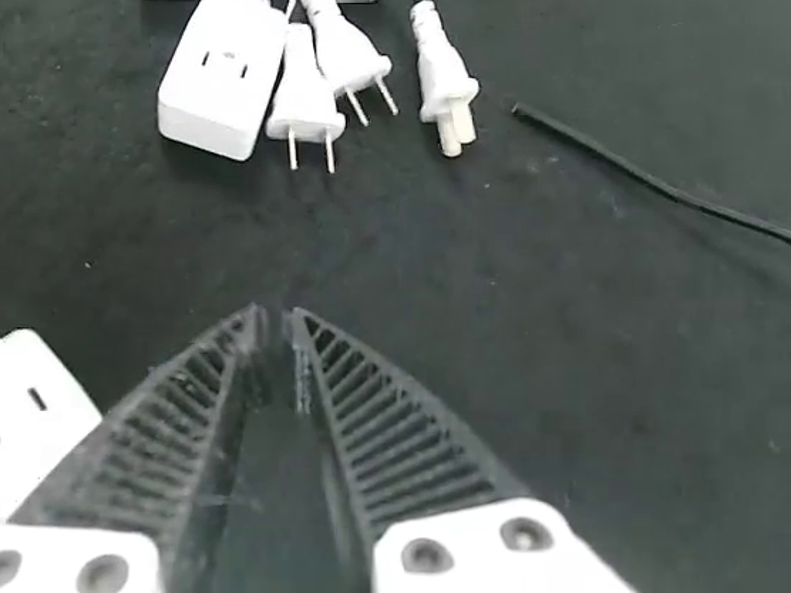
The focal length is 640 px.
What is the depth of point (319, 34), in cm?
21.7
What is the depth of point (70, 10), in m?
0.208
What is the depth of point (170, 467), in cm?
9.4
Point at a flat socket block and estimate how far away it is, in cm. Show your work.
Location: (214, 83)
Edge pixels: (176, 50), (274, 83)
Size in pixels = sqrt((274 - 176)^2 + (83 - 50)^2) = 103 px
True size: about 3.1 cm
Distance = focal length * true size / size in pixels = 640 * 3.1 / 103 = 19.3 cm
